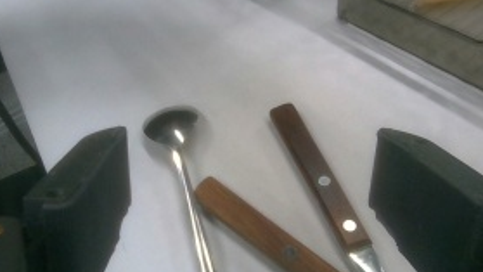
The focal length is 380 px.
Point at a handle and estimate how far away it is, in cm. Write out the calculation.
Pixel: (258, 231)
Edge pixels: (272, 258), (289, 236)
Span in the image = √((289 - 272)² + (258 - 236)²) = 28 px
Actual span ≈ 1.3 cm
Distance = focal length · actual span / span in the image = 380 · 1.3 / 28 = 17.6 cm
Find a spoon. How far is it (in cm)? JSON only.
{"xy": [168, 125], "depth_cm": 24.6}
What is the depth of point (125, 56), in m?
0.317
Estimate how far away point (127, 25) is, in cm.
34.8
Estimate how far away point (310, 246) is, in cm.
18.3
